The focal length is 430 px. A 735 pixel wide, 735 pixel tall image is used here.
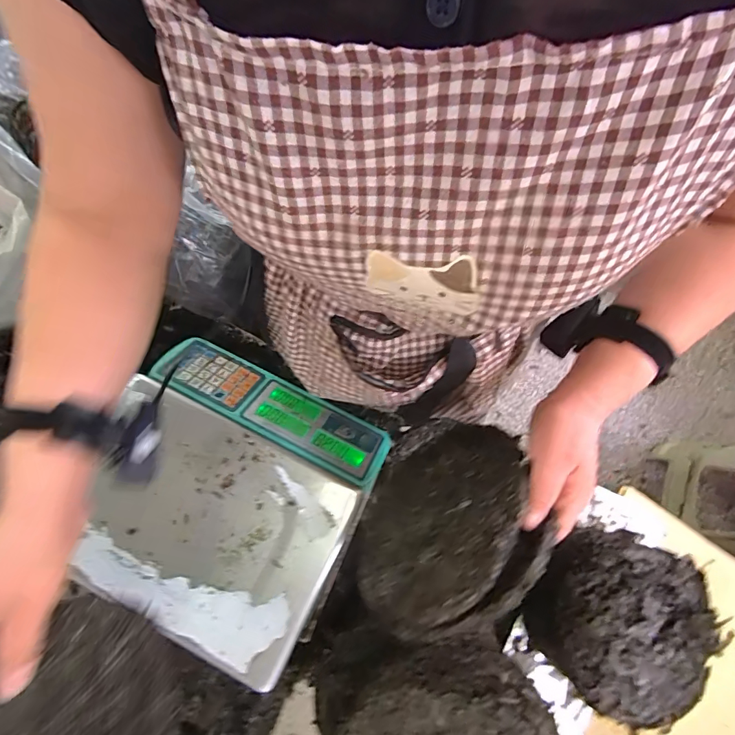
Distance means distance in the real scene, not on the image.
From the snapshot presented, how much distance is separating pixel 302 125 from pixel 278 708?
72.8 centimetres

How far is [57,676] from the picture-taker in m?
0.32

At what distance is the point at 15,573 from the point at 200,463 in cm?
23.0

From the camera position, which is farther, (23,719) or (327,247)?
(23,719)

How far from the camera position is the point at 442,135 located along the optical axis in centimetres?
18.2

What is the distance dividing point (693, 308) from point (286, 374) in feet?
1.82

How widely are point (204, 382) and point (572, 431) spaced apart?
44.3 cm

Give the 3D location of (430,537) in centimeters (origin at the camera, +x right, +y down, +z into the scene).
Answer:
(5.8, 15.6, 39.3)

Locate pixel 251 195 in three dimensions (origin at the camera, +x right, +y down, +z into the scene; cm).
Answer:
(-5.8, -8.6, 21.4)

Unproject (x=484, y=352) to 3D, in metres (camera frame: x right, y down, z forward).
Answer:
(0.110, -0.014, 0.399)

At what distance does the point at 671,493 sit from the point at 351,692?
1087 millimetres

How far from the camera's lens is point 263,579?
1.567 feet

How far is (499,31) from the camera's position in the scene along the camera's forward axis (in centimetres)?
15.1

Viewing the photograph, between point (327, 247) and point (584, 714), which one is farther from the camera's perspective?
point (584, 714)

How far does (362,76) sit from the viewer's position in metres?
0.16

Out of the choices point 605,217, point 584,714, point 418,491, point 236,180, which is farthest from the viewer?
point 584,714

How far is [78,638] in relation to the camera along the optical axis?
1.096 ft

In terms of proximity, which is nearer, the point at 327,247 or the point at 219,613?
the point at 327,247

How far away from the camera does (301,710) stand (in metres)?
0.60

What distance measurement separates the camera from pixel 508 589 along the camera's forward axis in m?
0.32

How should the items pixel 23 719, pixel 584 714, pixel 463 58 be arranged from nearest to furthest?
pixel 463 58 < pixel 23 719 < pixel 584 714

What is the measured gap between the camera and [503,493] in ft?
1.16

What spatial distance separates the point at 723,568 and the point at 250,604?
0.69 metres
